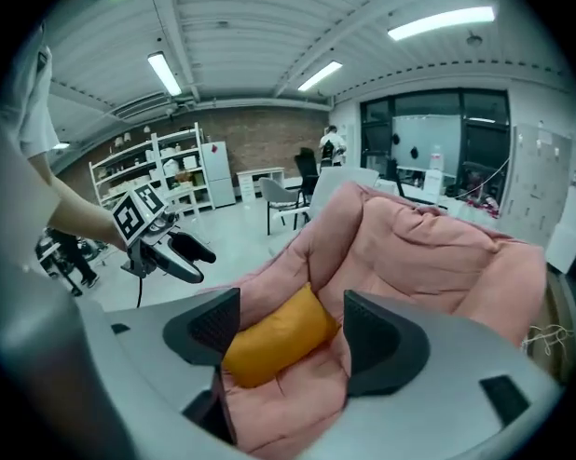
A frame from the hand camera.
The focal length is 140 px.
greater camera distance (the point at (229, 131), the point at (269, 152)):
The point at (269, 152).
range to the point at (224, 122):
2.74 metres.
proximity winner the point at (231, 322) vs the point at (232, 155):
The point at (231, 322).
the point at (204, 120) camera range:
2.55 metres.
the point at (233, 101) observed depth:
2.33 metres.
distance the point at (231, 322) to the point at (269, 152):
4.05 metres.
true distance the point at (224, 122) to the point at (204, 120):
0.49 metres.
